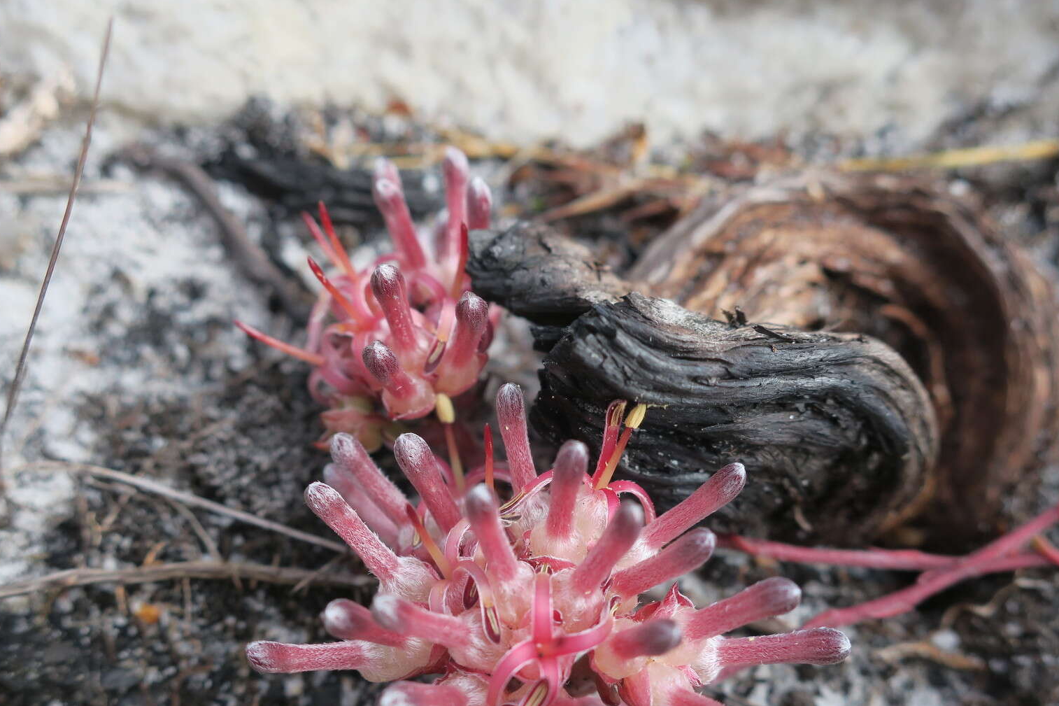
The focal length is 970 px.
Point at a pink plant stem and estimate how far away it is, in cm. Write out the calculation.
Pixel: (842, 555)
Opposite edges: (719, 541), (950, 564)
Size in pixels = sqrt((950 - 719)**2 + (564 - 541)**2) = 232 px
Physical size ~ 3.1 cm
Distance = focal length * physical size / size in pixels = 970 * 3.1 / 232 = 13.0 cm
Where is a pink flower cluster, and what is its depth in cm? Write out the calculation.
Pixel: (535, 608)
Opposite edges: (256, 642), (849, 651)
Size in pixels = sqrt((849 - 256)**2 + (651 - 642)**2) = 593 px
Physical size ~ 5.7 cm
Distance = focal length * physical size / size in pixels = 970 * 5.7 / 593 = 9.3 cm
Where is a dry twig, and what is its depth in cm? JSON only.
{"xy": [159, 576], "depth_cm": 12.1}
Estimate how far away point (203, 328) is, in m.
0.141
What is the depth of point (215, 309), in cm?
14.3
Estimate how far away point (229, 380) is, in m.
0.137
